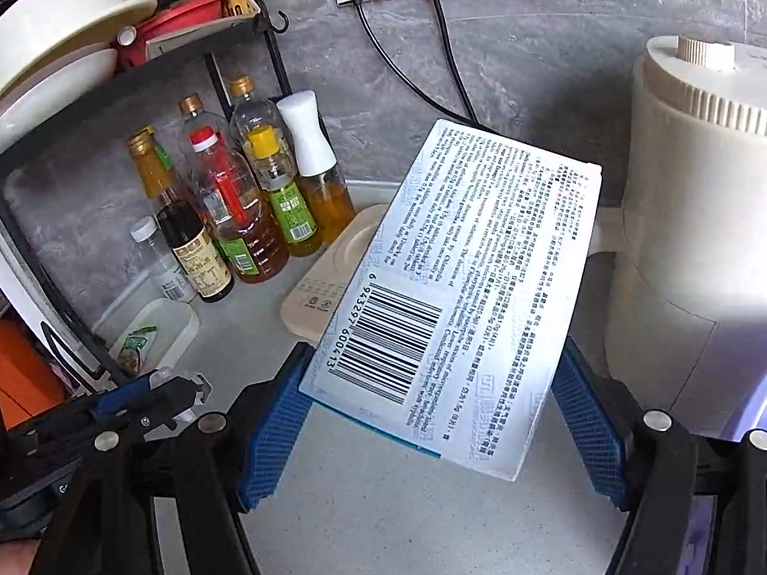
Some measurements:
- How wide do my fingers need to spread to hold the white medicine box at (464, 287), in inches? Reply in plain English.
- The estimated width of the white medicine box at (464, 287) is 2.6 inches.
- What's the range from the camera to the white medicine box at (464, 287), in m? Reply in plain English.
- Relative to the camera, the white medicine box at (464, 287) sits at a depth of 0.113 metres.
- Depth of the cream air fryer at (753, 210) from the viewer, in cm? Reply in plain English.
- The camera is separated from the cream air fryer at (753, 210) by 13.8 centimetres.
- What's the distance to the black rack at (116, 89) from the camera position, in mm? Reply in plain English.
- The camera is separated from the black rack at (116, 89) by 272 millimetres.
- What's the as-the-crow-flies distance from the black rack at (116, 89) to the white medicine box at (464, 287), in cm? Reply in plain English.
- The black rack at (116, 89) and the white medicine box at (464, 287) are 38.6 centimetres apart.
